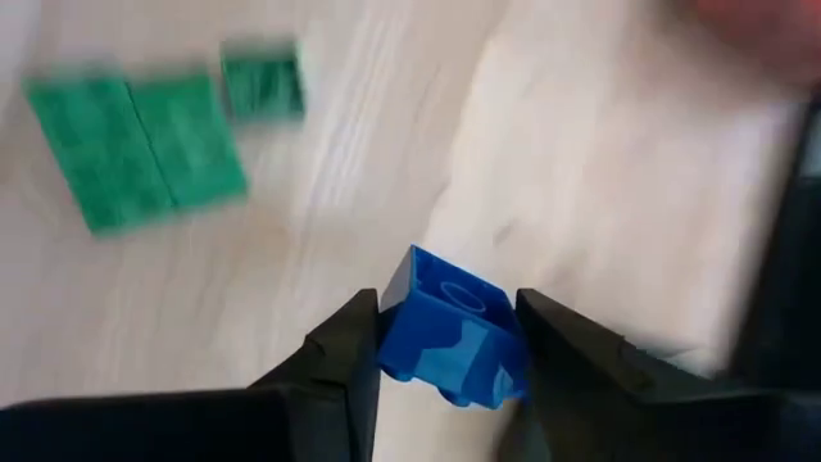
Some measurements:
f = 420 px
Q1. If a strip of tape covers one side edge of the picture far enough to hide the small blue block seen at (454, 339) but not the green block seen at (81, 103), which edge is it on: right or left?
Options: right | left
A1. right

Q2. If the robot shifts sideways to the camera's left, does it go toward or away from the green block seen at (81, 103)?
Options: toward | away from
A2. toward

